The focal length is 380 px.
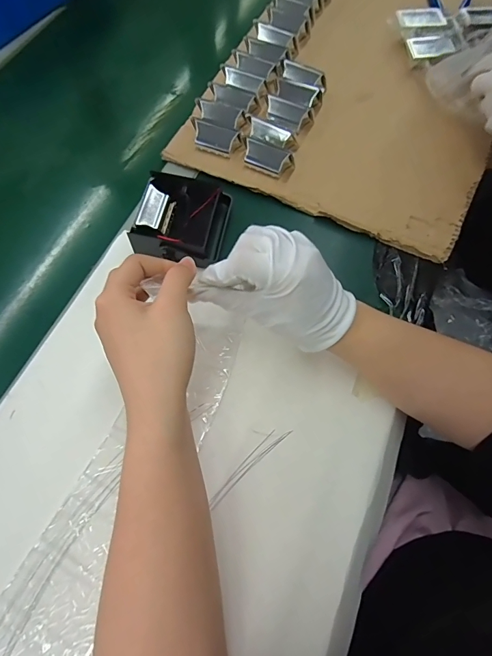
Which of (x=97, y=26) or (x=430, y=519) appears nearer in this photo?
(x=430, y=519)

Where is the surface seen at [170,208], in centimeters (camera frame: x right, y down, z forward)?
(-8.2, -13.0, 41.8)

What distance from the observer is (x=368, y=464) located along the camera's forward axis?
13.44 inches

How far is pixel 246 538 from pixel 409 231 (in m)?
0.355

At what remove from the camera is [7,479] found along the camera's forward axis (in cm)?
35.5

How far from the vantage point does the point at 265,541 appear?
0.319 meters

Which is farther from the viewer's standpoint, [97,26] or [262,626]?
[97,26]

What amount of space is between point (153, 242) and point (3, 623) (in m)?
0.340

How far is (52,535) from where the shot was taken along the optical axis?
1.035 ft

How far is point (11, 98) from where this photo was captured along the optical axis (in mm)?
595

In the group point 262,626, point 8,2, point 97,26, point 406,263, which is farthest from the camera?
point 97,26

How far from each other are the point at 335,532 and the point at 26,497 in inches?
11.29

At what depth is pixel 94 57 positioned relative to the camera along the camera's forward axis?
2.251ft

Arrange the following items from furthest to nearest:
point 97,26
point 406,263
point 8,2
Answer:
point 97,26, point 8,2, point 406,263

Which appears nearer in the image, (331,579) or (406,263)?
(331,579)

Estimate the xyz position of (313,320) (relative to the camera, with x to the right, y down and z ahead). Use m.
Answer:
(0.054, -0.006, 0.302)

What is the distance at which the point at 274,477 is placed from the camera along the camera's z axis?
336 millimetres

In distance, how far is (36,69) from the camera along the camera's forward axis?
622 mm

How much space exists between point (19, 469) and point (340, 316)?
327 millimetres

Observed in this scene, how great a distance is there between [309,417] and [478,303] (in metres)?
0.416

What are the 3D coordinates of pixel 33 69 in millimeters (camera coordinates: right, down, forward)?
(-343, -418, 618)

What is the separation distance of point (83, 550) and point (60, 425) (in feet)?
0.373

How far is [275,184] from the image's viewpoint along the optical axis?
0.451 m
